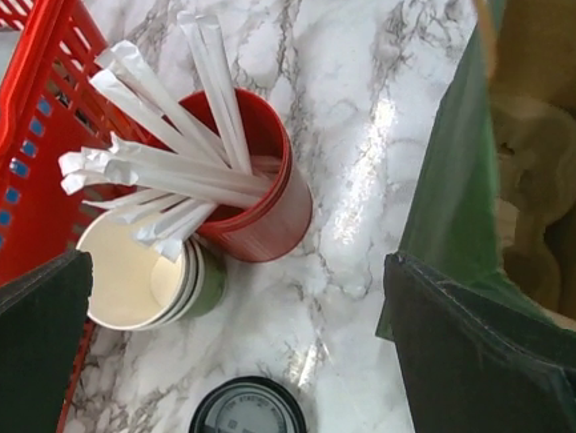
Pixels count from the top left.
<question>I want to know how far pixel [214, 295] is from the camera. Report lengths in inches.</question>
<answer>Approximately 17.9 inches.</answer>
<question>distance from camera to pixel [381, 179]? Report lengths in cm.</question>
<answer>Approximately 49.7 centimetres.</answer>
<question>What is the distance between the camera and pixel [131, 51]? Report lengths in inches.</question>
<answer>Approximately 13.2 inches.</answer>
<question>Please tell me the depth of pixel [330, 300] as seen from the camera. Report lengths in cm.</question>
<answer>Approximately 47.8 centimetres.</answer>
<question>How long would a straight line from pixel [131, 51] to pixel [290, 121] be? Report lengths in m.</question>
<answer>Approximately 0.220 metres.</answer>
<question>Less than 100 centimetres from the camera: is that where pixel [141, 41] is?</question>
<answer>Yes.</answer>
